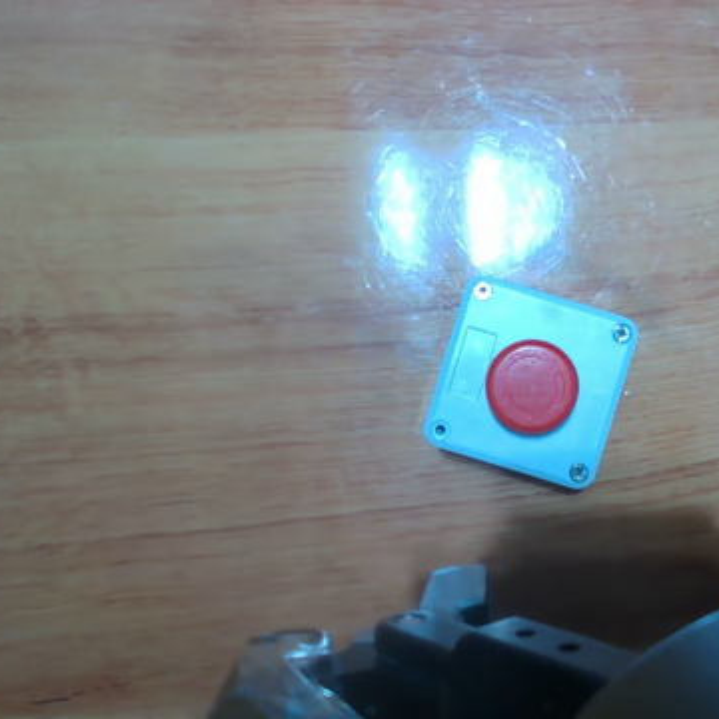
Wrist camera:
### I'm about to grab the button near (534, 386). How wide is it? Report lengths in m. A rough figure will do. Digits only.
0.03

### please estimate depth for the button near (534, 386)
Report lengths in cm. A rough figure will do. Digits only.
34

